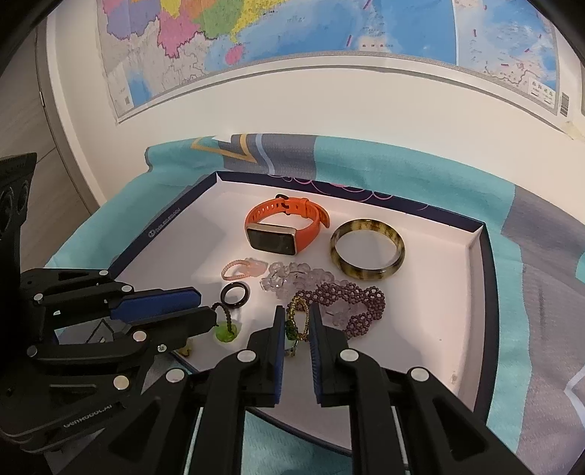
(1) How far away from the viewer does the tray at (478, 236) sit?
Solution: About 152 millimeters
(2) For this image, is the spot at pixel (388, 225) less than 440 millimeters away from the camera? (Y/N)
Solution: Y
(3) How far off is the spot at pixel (386, 163) from the spot at pixel (156, 280)?
Solution: About 270 millimeters
(4) Estimate, in the real 3D scene, the distance from the spot at pixel (436, 139) to the tray at (478, 236).
Solution: About 122 millimeters
(5) the spot at pixel (212, 148) vs the spot at pixel (436, 139), which is further away
Solution: The spot at pixel (212, 148)
(6) How far does the camera sit from the spot at pixel (386, 163)?
Solution: About 238 millimeters
(7) Using depth, how far is the spot at pixel (316, 284) from the spot at pixel (212, 148)?
Solution: About 312 millimeters
(8) How far is the spot at pixel (246, 359) from where the picture was taken?
Solution: About 73 millimeters
